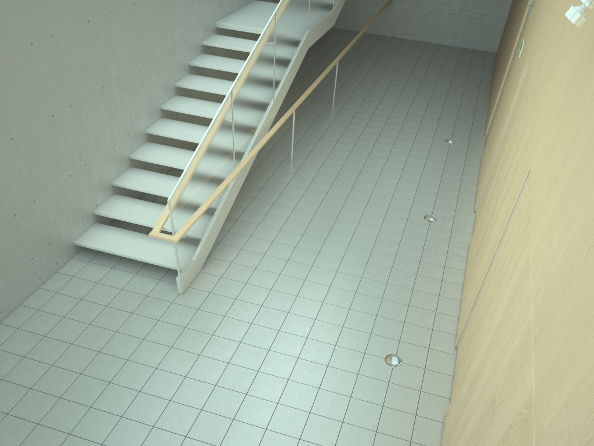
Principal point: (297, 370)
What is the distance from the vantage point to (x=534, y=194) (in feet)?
11.2

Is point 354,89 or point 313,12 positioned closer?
point 313,12

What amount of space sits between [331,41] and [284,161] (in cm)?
730

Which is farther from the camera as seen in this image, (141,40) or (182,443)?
(141,40)

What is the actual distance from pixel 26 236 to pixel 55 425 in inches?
88.4

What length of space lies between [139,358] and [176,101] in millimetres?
4375

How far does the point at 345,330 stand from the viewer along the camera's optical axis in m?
5.48

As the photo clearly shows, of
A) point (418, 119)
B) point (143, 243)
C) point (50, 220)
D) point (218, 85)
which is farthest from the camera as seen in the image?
point (418, 119)

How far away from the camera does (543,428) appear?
6.56 ft

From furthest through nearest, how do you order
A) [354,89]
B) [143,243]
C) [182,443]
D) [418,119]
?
[354,89] → [418,119] → [143,243] → [182,443]

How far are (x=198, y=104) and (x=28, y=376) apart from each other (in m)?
4.72

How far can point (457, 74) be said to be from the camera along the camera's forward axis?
11853mm

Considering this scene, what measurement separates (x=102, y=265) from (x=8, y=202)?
49.6 inches

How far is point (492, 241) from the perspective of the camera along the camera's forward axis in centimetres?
478

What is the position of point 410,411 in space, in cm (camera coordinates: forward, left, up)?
(476, -110, -39)

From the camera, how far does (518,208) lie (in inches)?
159

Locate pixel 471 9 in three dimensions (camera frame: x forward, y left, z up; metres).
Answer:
(12.81, -4.53, 9.39)

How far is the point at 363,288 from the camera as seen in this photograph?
6.01 metres

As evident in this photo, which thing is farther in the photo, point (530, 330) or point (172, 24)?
point (172, 24)

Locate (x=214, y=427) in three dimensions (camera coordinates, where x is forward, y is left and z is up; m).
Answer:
(4.51, 0.76, -0.52)

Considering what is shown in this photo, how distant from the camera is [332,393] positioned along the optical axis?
4854 millimetres

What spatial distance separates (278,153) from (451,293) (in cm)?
425

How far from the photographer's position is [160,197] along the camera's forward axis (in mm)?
7186
